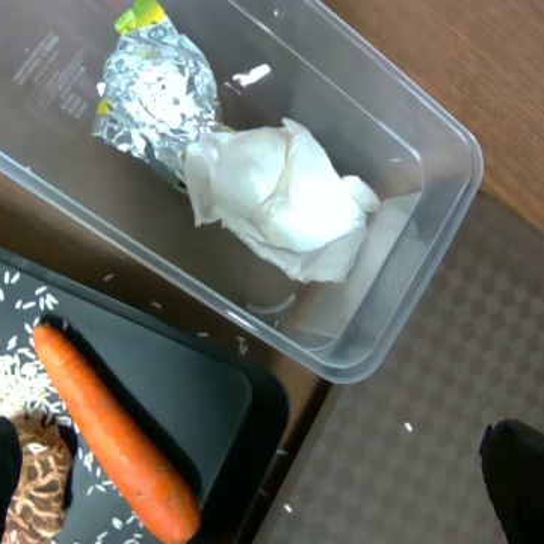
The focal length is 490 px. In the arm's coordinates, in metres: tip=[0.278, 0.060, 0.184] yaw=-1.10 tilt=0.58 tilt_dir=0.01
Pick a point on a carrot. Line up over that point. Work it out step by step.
Carrot: at (156, 491)
Going straight down, the gripper lands at: (157, 347)
Offset right in the image ≈ -0.002 m
Offset up in the image ≈ -0.072 m
Image right, in the arm's axes = (cos(yaw), sin(yaw)) = (cos(-1.10), sin(-1.10)) = (0.454, -0.891)
Image up, in the arm's axes = (-sin(yaw), cos(yaw)) = (0.891, 0.454)
Move = offset right × image right + offset up × image up = -0.002 × (0.454, -0.891) + (-0.072) × (0.891, 0.454) = (-0.065, -0.031) m
Target = tip + move = (0.278, 0.060) + (-0.065, -0.031) = (0.213, 0.029) m
Distance to move = √((-0.065)² + (-0.031)²) = 0.072 m
Lined up before the move (within 0.02 m)? 0.072 ≥ 0.02, so no
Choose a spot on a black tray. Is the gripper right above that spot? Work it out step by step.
Black tray: at (177, 378)
Going straight down, the gripper lands at: (157, 347)
Offset right in the image ≈ 0.011 m
Offset up in the image ≈ -0.018 m
Image right, in the arm's axes = (cos(yaw), sin(yaw)) = (cos(-1.10), sin(-1.10)) = (0.454, -0.891)
Image up, in the arm's axes = (-sin(yaw), cos(yaw)) = (0.891, 0.454)
Move = offset right × image right + offset up × image up = 0.011 × (0.454, -0.891) + (-0.018) × (0.891, 0.454) = (-0.011, -0.018) m
Target = tip + move = (0.278, 0.060) + (-0.011, -0.018) = (0.267, 0.042) m
Distance to move = √((-0.011)² + (-0.018)²) = 0.021 m
Lined up (within 0.02 m)? 0.021 ≥ 0.02, so no
